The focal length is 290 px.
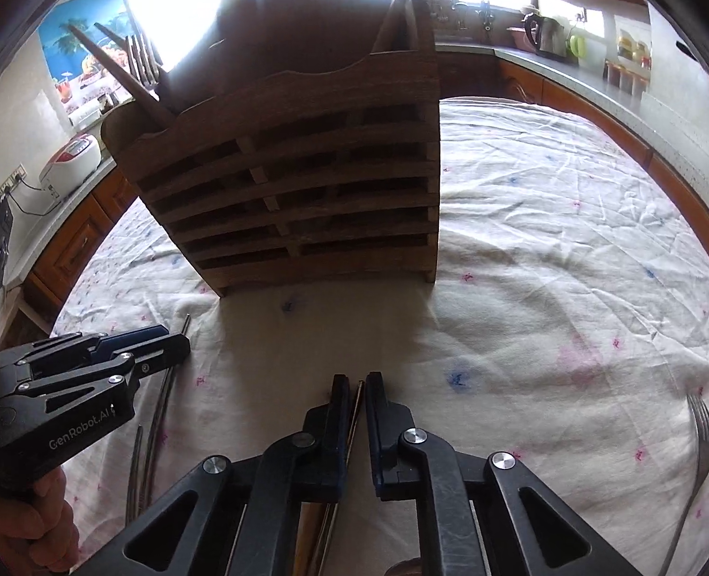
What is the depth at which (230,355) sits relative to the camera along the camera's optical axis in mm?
143

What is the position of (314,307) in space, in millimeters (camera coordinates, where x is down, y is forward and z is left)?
(10, 153, 21)

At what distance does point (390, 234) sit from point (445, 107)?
1.010ft

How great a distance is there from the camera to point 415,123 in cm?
8.7

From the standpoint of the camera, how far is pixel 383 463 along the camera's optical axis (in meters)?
0.065

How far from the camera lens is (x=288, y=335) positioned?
145 mm

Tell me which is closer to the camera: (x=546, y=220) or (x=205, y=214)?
(x=205, y=214)

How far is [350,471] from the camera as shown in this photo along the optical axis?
0.098 m

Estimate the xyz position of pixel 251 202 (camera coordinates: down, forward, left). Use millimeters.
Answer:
(-39, 120, 46)

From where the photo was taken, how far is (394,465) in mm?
65

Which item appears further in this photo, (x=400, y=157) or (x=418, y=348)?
(x=418, y=348)

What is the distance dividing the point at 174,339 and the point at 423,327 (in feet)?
0.449

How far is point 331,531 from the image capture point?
8.2 centimetres

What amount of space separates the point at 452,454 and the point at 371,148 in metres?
0.102

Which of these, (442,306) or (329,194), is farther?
(442,306)

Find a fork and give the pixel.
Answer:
[701, 437]

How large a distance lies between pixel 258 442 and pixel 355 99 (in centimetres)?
14.2

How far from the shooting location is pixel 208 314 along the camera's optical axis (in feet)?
0.541
